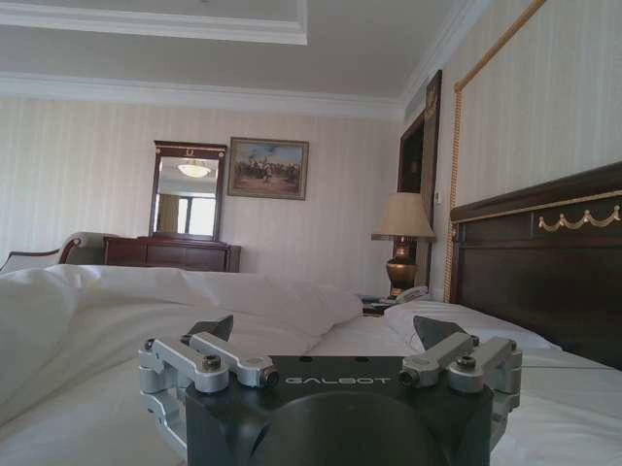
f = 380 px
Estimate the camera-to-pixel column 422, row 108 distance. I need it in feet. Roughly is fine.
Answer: Approximately 10ft.
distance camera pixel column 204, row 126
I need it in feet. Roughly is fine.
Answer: Approximately 13ft.
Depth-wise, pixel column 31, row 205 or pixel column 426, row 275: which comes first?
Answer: Pixel column 426, row 275.
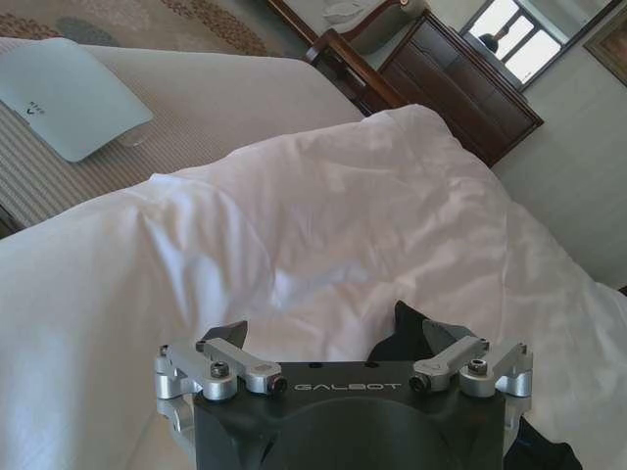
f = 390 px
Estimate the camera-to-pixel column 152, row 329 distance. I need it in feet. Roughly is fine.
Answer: Approximately 1ft.
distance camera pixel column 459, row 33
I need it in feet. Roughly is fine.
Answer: Approximately 10ft.
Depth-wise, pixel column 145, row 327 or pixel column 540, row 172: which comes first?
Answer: Pixel column 145, row 327.
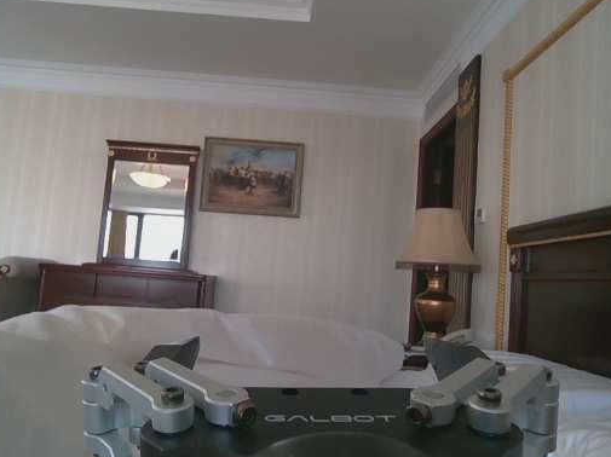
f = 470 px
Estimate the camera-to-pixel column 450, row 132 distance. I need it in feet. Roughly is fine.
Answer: Approximately 11ft.
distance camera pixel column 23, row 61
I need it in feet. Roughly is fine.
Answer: Approximately 12ft.
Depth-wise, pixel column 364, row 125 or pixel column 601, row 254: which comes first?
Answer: Pixel column 601, row 254.
